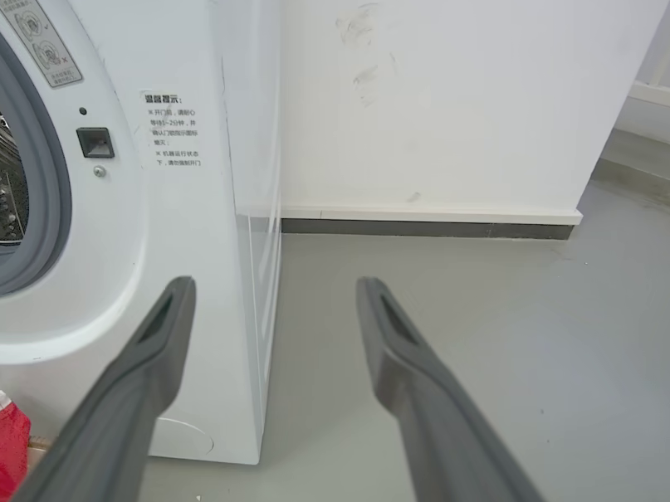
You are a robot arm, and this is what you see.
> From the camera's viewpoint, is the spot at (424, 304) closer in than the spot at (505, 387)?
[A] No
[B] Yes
[A]
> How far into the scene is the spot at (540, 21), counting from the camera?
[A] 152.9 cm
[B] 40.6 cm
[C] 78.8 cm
[C]
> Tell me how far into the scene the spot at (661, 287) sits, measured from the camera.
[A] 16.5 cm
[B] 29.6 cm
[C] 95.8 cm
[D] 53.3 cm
[C]
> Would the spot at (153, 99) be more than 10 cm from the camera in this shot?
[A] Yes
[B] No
[A]
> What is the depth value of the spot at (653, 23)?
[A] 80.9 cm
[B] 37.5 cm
[A]
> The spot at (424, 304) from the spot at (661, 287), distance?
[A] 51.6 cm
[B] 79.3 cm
[A]
